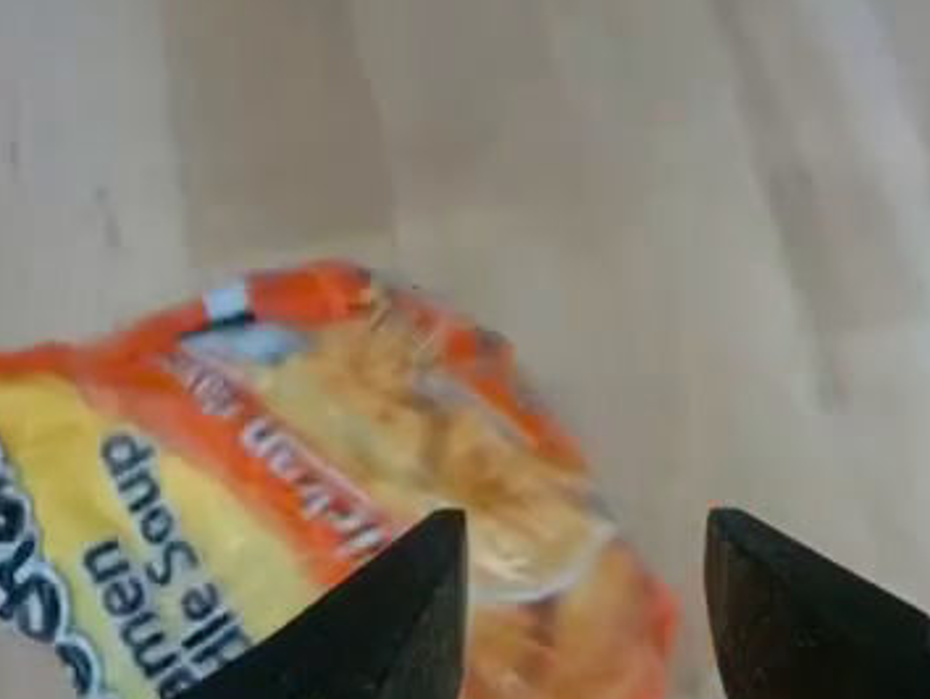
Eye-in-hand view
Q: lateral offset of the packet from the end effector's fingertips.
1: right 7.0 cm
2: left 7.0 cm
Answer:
2: left 7.0 cm
